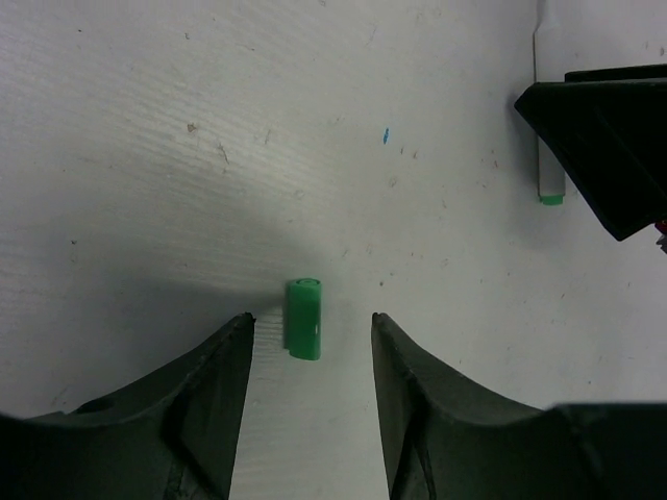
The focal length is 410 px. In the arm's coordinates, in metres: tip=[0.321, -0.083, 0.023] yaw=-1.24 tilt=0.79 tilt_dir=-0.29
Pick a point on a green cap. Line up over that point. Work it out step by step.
Green cap: pixel (304, 318)
Spot straight below the gripper: (307, 313)
Offset right in the image ~ -0.001 m
Offset up in the image ~ -0.002 m
Image right, in the arm's axes = (cos(yaw), sin(yaw)) = (cos(-1.24), sin(-1.24)) = (0.325, -0.946)
Image up, in the arm's axes = (-sin(yaw), cos(yaw)) = (0.946, 0.325)
Move = offset right * image right + offset up * image up = -0.001 * (0.325, -0.946) + (-0.002) * (0.946, 0.325) = (-0.002, 0.000) m
New position = tip + move = (0.321, -0.083) + (-0.002, 0.000) = (0.319, -0.083) m
Length of the move = sqrt((-0.002)**2 + 0.000**2) = 0.002 m
Already lined up (within 0.02 m)? 0.002 < 0.02, so yes
